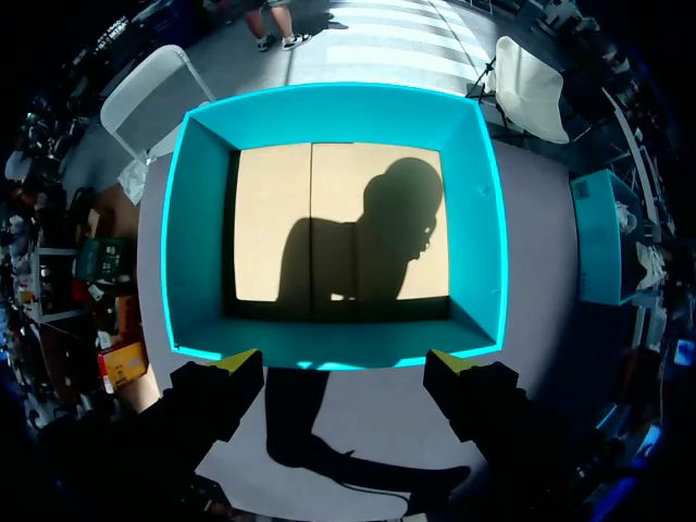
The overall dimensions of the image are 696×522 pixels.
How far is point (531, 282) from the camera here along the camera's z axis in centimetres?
34.2

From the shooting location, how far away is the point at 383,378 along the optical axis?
33.9cm

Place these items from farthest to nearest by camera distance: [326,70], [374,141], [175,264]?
[326,70] → [374,141] → [175,264]

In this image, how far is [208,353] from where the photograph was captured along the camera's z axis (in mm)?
199

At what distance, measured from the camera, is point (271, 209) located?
330mm

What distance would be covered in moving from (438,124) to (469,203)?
0.121 m

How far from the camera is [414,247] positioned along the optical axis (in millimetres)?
334

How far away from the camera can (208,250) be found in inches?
11.45

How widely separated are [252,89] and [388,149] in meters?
1.449

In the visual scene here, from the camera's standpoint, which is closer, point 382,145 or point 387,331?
point 387,331

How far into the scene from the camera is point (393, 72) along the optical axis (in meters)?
1.132

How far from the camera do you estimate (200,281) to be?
27.0cm

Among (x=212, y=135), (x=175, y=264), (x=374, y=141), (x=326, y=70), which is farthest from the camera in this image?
(x=326, y=70)

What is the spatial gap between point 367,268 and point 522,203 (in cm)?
33.9

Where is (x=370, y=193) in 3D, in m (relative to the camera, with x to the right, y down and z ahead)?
(0.037, -0.110, 0.332)

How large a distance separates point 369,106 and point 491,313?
0.285 metres

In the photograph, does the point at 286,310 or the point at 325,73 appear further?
the point at 325,73

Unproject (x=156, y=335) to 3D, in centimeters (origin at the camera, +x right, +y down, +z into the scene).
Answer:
(-38.5, 14.0, 33.3)

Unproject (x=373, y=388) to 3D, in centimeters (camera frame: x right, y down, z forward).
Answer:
(4.6, 20.1, 33.9)

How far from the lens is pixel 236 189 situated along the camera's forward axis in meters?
0.328

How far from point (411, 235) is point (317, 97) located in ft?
0.767

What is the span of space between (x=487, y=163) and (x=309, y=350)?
286 mm

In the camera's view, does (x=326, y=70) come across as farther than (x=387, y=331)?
Yes
